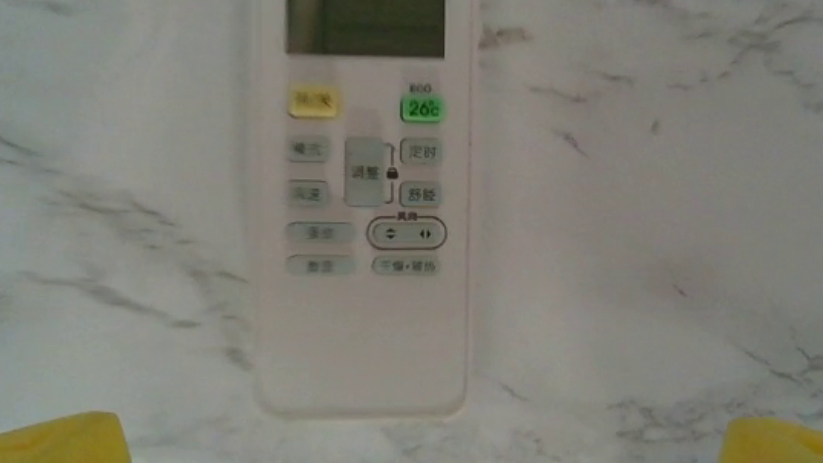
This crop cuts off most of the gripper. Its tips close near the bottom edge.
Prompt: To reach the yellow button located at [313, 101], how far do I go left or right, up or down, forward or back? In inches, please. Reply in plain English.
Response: 1.0 inches to the left, 1.4 inches up and 2.8 inches forward to reach the yellow button located at [313, 101].

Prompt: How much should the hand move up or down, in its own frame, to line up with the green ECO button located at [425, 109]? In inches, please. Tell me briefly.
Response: It's 1.3 inches up in the gripper's frame.

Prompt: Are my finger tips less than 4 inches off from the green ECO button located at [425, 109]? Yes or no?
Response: Yes.

